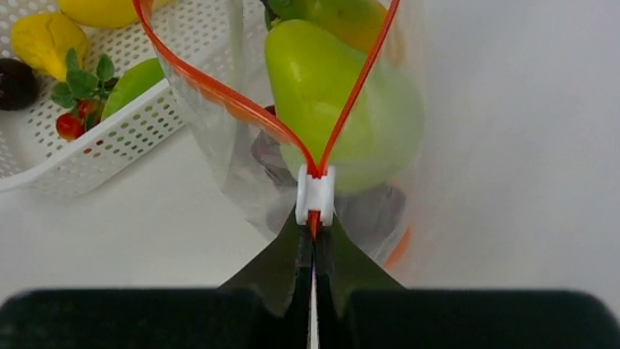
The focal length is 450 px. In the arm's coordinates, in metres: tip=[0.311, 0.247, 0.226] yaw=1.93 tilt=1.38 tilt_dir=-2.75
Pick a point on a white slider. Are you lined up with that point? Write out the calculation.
White slider: at (316, 196)
Where the gripper would land if lowered vertically: (312, 212)
Gap right in the picture: about 0.005 m
Gap up in the picture: about -0.005 m, after correcting for the viewing angle (in raw pixels, the point is above the landing spot)
Picture right, in the arm's axes = (cos(yaw), sin(yaw)) = (cos(1.93), sin(1.93)) = (-0.352, 0.936)
Picture up, in the arm's axes = (-sin(yaw), cos(yaw)) = (-0.936, -0.352)
Move = gap right * picture right + gap up * picture up = 0.005 * (-0.352, 0.936) + (-0.005) * (-0.936, -0.352) = (0.003, 0.006) m
Target = tip + move = (0.311, 0.247) + (0.003, 0.006) = (0.314, 0.253) m
Length of the move = sqrt(0.003^2 + 0.006^2) = 0.007 m
Lined up (within 0.02 m)? 0.007 < 0.02, so yes
